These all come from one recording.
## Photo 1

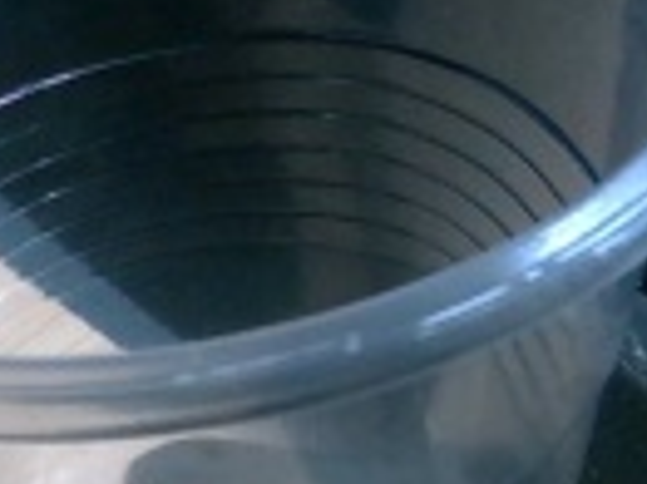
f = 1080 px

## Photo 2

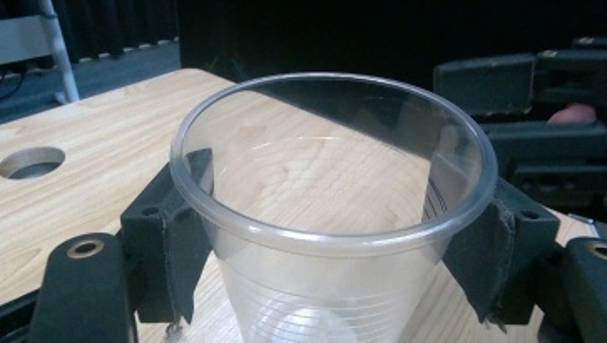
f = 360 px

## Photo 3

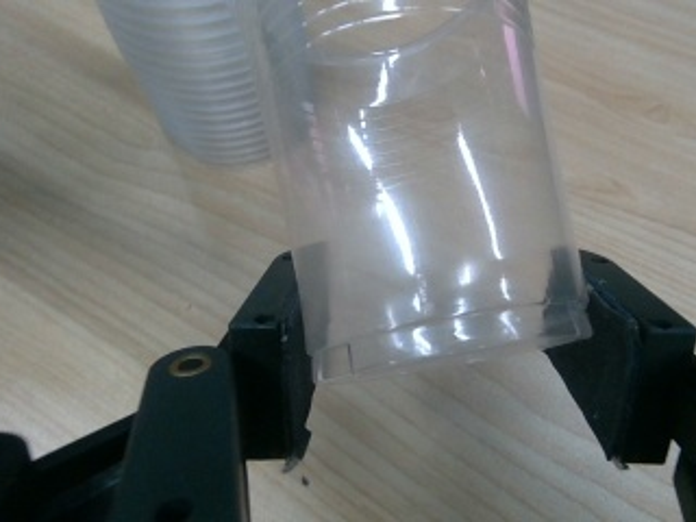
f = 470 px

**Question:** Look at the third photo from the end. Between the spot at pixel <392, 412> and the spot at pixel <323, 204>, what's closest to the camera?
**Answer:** The spot at pixel <392, 412>

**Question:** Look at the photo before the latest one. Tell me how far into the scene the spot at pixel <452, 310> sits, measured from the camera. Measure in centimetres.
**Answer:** 22.7 cm

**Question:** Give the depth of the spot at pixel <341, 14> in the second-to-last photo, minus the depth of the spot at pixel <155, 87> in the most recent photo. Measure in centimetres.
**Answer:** 79.6 cm

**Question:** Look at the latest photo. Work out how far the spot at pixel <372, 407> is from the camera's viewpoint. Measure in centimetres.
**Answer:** 16.2 cm

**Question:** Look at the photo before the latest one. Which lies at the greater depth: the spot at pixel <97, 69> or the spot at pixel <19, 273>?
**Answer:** The spot at pixel <97, 69>

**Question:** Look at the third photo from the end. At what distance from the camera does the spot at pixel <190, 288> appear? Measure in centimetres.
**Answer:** 13.6 cm

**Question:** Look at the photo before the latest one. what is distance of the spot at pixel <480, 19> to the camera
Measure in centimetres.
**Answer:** 79.0 cm

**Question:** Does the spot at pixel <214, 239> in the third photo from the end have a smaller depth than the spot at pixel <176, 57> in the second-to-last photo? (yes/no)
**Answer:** Yes

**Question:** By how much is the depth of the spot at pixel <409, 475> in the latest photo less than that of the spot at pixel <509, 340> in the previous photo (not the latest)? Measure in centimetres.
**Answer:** 6.4 cm

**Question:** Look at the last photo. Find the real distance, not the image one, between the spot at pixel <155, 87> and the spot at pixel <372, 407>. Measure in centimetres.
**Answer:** 14.2 cm

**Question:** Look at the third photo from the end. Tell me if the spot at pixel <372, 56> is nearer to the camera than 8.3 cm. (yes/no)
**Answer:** No

